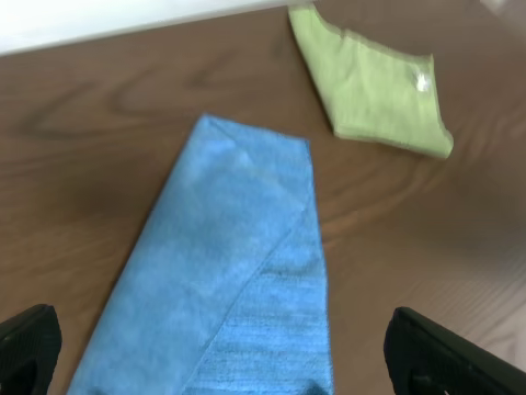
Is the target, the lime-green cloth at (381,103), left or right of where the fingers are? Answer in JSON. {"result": "right"}
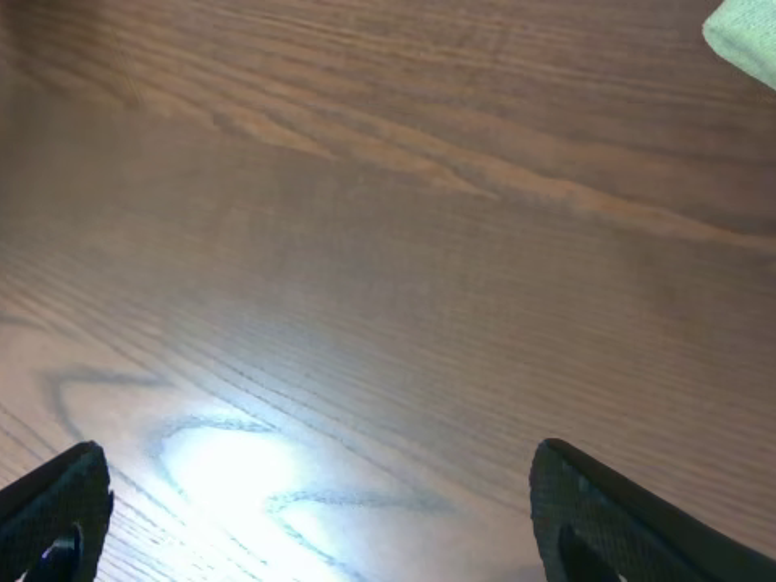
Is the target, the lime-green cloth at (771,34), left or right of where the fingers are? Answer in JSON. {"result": "right"}
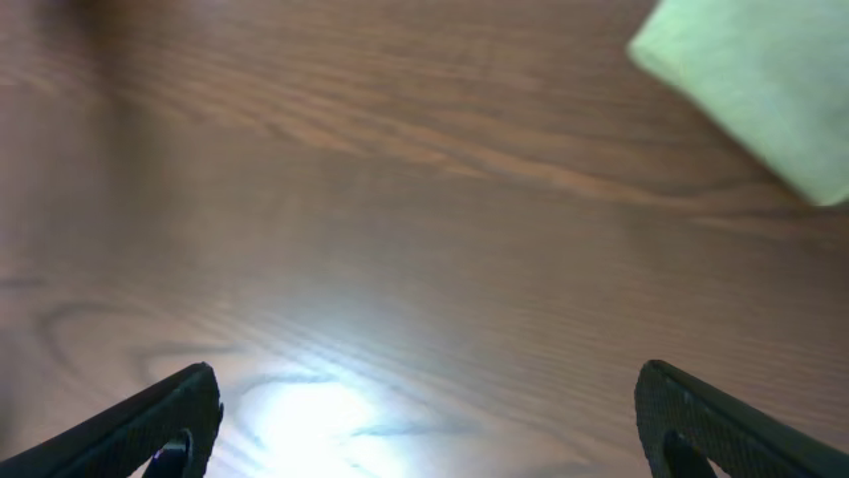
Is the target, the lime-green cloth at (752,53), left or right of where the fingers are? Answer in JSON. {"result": "right"}
